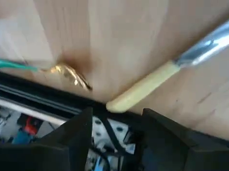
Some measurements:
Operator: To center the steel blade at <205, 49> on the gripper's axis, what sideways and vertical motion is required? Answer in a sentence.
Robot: Translate 6.3 cm to the right and 4.3 cm up.
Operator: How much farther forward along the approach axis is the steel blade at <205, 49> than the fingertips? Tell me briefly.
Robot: 1.8 cm more.
